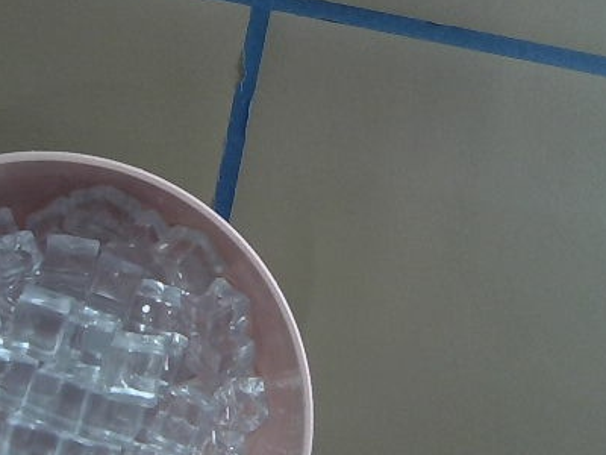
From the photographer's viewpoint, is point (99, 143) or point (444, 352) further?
point (444, 352)

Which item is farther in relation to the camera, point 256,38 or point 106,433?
point 256,38

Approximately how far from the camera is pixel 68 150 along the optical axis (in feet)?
1.153

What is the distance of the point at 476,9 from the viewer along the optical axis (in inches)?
14.41

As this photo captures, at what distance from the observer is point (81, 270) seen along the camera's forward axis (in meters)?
0.305

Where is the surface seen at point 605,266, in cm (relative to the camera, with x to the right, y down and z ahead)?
(15.9, 2.0, 38.2)

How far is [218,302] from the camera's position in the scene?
320 millimetres

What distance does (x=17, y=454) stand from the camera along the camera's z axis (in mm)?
300

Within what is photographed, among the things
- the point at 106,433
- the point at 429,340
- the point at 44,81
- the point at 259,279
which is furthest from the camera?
the point at 429,340

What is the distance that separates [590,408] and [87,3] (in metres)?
0.337

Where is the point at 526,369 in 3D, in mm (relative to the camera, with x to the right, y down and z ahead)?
(117, 74, 382)

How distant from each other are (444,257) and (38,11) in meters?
0.245

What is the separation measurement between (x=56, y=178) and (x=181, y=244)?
0.062 metres

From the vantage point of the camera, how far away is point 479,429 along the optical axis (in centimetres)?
38.1

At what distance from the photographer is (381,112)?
0.365m

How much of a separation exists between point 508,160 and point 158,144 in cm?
18.3

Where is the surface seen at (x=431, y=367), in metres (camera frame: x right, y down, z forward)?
(0.066, 0.073, 0.377)

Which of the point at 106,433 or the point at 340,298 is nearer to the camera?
the point at 106,433

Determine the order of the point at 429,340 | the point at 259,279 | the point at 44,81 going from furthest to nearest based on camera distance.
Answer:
the point at 429,340 → the point at 44,81 → the point at 259,279

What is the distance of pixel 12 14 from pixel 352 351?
246 millimetres

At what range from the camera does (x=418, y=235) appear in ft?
1.218

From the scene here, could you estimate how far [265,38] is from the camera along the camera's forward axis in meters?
0.357
